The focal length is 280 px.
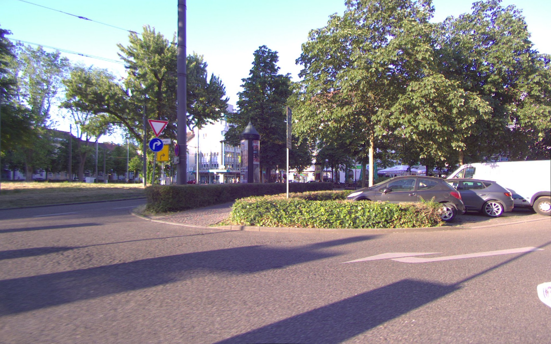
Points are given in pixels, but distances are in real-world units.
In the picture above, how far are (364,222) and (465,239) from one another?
2343 mm

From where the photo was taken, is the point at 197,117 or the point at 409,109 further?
the point at 197,117

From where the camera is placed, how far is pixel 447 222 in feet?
29.5

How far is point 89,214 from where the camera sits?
9.53m

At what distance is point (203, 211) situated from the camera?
998cm

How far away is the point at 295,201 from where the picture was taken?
28.4 feet

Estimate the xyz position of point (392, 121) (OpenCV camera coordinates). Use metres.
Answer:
(4.56, -2.00, 11.26)

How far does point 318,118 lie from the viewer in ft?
39.3

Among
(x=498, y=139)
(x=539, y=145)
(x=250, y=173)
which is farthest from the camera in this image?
(x=539, y=145)

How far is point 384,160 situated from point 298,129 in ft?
122

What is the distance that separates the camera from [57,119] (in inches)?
1856

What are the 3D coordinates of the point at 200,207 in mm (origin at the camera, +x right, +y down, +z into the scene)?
(-2989, 1254, 10967)

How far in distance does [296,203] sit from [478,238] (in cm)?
465

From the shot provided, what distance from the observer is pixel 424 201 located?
8341 mm

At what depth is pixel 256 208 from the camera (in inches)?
318

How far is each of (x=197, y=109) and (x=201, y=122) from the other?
5383 millimetres

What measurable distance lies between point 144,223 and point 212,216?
1991mm

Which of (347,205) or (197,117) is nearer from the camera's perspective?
(347,205)

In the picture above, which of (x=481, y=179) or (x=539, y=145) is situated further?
(x=539, y=145)

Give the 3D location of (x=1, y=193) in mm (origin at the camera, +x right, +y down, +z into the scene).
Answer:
(-17655, 1181, 18090)

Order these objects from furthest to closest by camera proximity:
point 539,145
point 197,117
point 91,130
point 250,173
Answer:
point 197,117 > point 91,130 > point 539,145 > point 250,173

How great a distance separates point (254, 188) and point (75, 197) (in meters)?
11.8

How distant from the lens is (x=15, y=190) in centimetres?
1965
